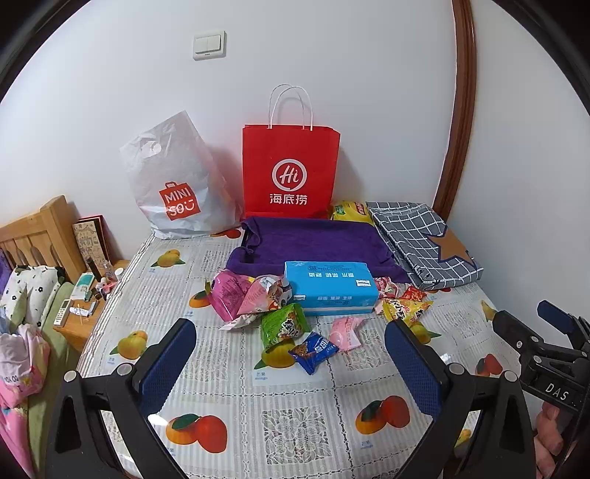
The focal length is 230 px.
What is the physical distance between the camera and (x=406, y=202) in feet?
2.383

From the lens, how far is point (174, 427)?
0.197 m

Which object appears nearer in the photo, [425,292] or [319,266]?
[319,266]

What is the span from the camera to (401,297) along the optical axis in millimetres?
401

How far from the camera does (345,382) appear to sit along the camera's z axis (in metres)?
0.274

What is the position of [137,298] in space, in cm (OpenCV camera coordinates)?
(-30.5, 8.4, 37.2)

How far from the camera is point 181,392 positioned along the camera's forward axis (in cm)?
24.1

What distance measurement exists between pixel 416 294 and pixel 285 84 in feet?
1.958

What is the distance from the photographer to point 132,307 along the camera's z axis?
35.1 centimetres

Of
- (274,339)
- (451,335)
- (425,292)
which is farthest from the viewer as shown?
(425,292)

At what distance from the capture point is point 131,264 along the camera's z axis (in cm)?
45.4

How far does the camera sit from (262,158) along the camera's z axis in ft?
1.637

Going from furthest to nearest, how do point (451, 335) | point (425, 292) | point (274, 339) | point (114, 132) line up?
1. point (114, 132)
2. point (425, 292)
3. point (451, 335)
4. point (274, 339)

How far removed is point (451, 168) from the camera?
60.8 centimetres

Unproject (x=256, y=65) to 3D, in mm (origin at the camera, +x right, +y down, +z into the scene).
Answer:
(-90, -501, 433)

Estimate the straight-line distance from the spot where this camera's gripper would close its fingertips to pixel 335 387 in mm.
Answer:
208

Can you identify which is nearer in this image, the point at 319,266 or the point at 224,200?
the point at 319,266

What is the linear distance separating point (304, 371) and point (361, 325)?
134mm

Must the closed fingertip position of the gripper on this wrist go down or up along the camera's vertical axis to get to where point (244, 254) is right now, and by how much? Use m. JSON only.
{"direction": "up", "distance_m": 0.039}

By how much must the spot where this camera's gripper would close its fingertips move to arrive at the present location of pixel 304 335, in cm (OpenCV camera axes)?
(2.2, 9.0, 21.3)

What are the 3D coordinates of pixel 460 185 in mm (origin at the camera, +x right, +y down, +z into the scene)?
(604, -252, 610)

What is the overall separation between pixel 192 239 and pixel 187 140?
0.254m

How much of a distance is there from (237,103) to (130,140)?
351mm

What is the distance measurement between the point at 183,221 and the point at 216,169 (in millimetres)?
155

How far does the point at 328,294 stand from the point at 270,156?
0.348 m

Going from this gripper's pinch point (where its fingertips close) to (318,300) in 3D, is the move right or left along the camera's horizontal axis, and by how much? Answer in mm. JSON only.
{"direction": "right", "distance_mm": 43}

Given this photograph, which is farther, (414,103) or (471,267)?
(414,103)
